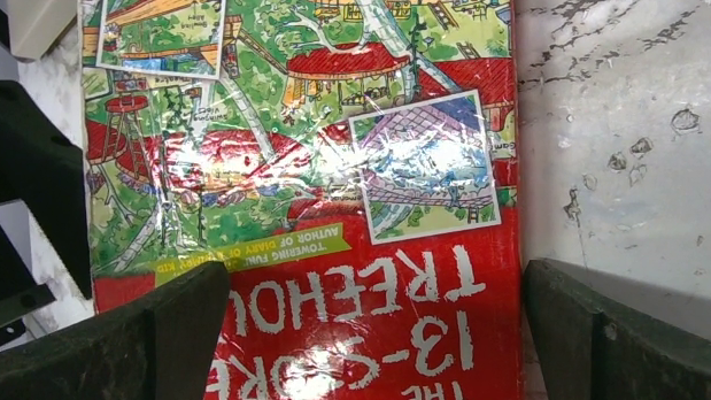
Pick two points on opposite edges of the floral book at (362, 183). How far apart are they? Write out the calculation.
Actual span ≈ 13.7 cm
Endpoints: (89, 192), (517, 178)
Span in the image = √((517 - 89)² + (192 - 178)²) = 428 px
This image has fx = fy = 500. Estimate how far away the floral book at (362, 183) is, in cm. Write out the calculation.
Distance = focal length · actual span / span in the image = 500 · 13.7 / 428 = 16.0 cm
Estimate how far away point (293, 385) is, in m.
0.153
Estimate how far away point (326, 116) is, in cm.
14.7
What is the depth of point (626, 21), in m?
0.128
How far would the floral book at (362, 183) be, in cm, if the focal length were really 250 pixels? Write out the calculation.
Distance = focal length · actual span / span in the image = 250 · 13.7 / 428 = 8.0 cm
